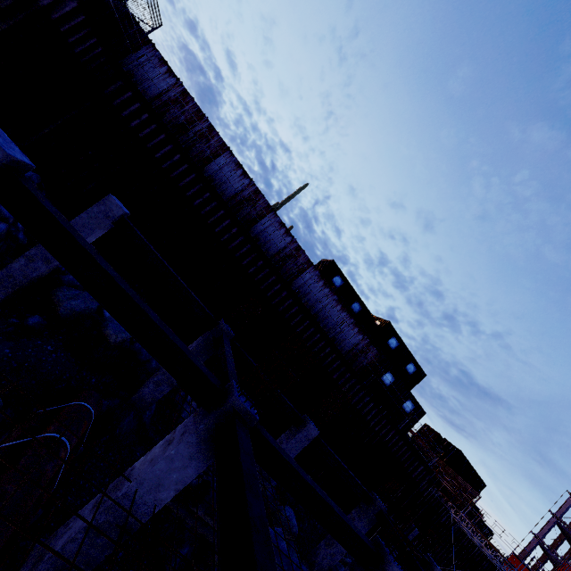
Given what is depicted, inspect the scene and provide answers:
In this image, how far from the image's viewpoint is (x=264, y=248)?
54.5 ft

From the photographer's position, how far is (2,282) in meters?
7.75

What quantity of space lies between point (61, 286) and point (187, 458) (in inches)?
295

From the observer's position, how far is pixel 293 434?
10602mm

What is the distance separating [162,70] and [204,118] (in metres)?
2.86

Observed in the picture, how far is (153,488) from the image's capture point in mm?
4375

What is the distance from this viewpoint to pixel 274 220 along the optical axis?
1658 centimetres

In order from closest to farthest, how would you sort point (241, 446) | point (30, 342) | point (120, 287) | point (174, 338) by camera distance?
point (241, 446)
point (120, 287)
point (174, 338)
point (30, 342)

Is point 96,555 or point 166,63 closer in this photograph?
point 96,555

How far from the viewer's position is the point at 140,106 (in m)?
12.2

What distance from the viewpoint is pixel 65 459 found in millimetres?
5855

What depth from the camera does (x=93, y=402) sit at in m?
7.28

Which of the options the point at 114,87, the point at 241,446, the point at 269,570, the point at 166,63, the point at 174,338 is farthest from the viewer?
the point at 166,63

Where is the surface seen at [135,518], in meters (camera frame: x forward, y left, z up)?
(3.98, 2.10, -3.26)

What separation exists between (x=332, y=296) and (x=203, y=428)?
46.8 feet

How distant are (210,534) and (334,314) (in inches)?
502

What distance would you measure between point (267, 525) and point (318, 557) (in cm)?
1231

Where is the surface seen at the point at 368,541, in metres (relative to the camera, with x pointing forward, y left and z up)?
(5.89, -1.70, -5.28)

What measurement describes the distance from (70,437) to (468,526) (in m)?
28.2

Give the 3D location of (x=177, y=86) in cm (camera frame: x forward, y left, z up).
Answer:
(1460, 550, 1020)

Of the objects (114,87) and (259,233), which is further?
(259,233)

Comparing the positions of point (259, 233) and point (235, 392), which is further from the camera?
point (259, 233)

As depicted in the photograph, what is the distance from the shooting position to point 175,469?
443cm
